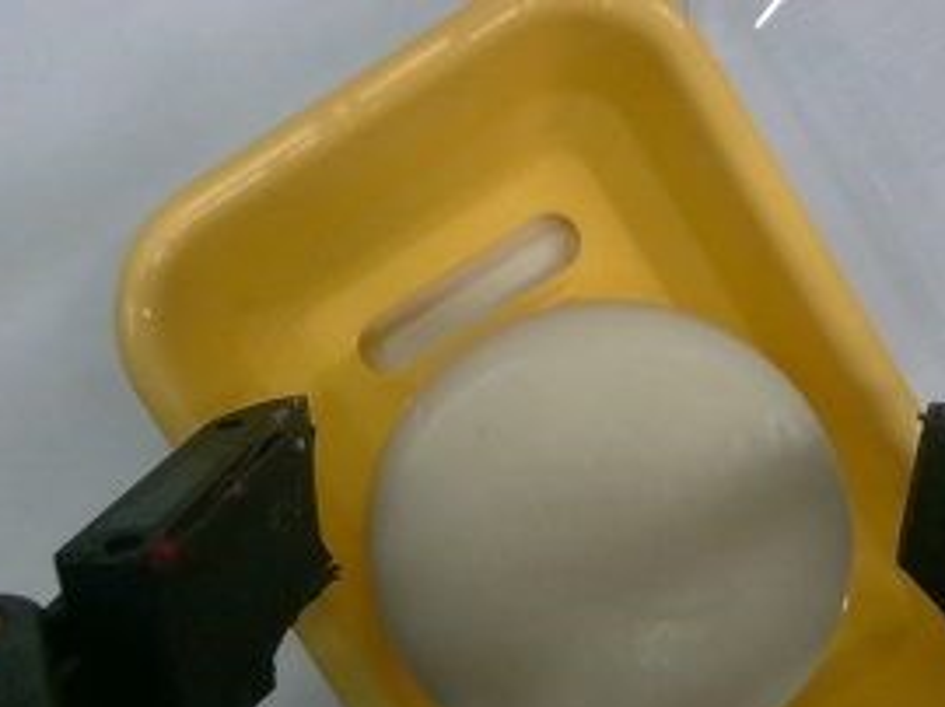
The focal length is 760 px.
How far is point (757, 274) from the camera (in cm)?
11.1
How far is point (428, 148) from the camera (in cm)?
11.6
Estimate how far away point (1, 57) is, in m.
0.140
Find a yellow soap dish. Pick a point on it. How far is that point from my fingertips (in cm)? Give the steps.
Where the fingertips would meet: at (611, 463), depth ≈ 11.2 cm
Yellow soap dish: at (327, 225), depth ≈ 11.8 cm
Forward = object depth − fingertip depth = 11.8 − 11.2 = 0.6 cm
Right of the fingertips ≈ -4.4 cm
Down from the fingertips ≈ -3.7 cm
Distance = √(forward² + right² + down²) = √(0.6² + (-4.4)² + (-3.7)²) = 5.8 cm
